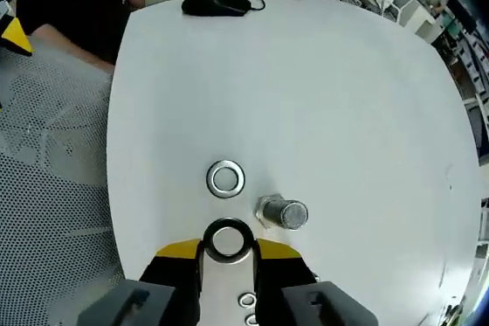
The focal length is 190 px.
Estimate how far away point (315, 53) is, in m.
0.208
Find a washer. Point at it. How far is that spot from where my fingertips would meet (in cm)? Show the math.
Where the fingertips would meet: pixel (236, 236), depth ≈ 12.8 cm
Washer: pixel (223, 164), depth ≈ 17.9 cm
Forward = object depth − fingertip depth = 17.9 − 12.8 = 5.1 cm
Right of the fingertips ≈ -0.9 cm
Down from the fingertips ≈ -5.1 cm
Distance = √(forward² + right² + down²) = √(5.1² + (-0.9)² + (-5.1)²) = 7.3 cm
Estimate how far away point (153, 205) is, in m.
0.174
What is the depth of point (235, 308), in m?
0.147
